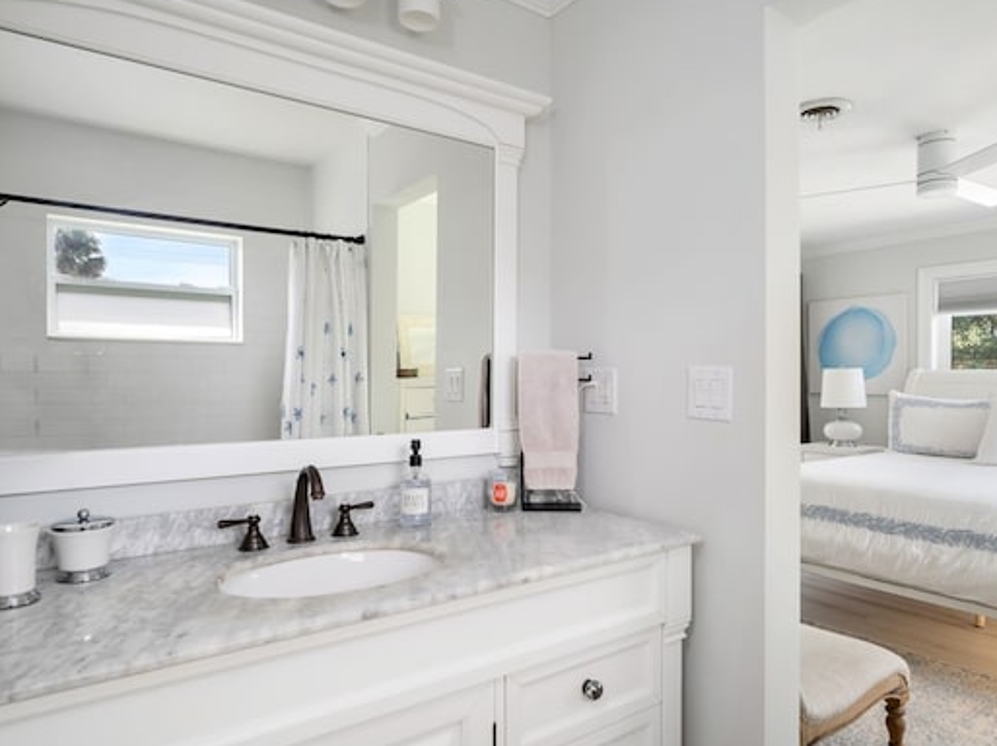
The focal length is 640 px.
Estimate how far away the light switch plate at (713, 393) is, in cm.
146.0
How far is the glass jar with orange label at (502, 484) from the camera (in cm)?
176.4
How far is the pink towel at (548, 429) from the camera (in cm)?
175.8
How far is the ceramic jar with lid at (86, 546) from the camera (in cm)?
113.3
